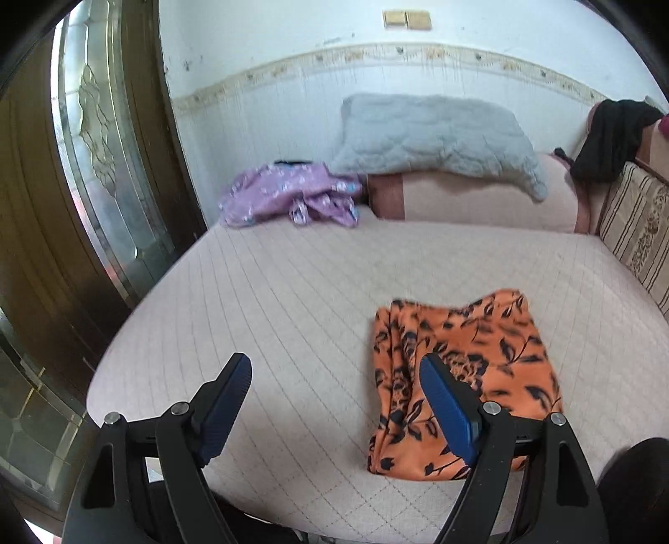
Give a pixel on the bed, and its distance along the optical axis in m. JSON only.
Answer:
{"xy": [272, 301], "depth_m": 0.457}

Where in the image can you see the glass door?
(105, 176)

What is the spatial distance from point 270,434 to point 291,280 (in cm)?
30.3

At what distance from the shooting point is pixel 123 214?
2.267ft

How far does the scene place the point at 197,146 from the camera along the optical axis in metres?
0.961

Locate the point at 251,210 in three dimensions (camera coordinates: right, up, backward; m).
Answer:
(-0.241, 0.226, -0.702)

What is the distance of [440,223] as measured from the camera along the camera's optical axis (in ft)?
2.157

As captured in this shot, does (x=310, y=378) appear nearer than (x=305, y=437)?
No

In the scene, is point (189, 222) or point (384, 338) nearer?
point (384, 338)

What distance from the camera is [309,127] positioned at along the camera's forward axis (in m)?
0.861

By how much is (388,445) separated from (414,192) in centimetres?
63.4

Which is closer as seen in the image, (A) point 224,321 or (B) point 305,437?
(B) point 305,437

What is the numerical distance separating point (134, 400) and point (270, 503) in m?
0.284

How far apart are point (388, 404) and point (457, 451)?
7.31 inches

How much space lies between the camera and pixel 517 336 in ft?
0.861

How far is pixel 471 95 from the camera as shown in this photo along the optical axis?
633mm

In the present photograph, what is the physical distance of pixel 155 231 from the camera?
868 mm

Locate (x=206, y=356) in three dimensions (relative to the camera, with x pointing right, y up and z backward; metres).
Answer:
(-0.203, -0.111, -0.365)

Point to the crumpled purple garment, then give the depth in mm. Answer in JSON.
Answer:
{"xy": [289, 197], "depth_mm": 646}

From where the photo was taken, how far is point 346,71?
0.684 m

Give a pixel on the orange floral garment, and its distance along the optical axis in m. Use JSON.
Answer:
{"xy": [468, 360], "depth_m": 0.254}
